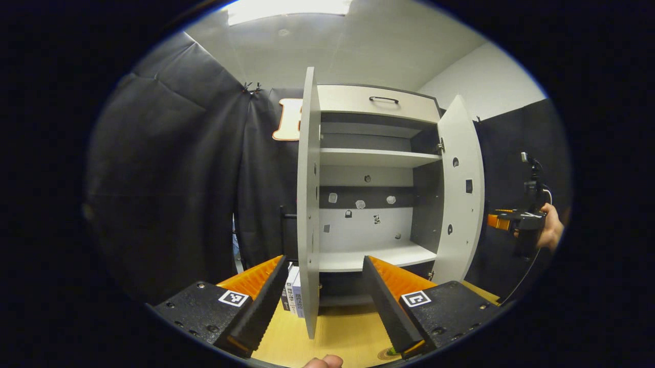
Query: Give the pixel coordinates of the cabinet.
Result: <368, 174>
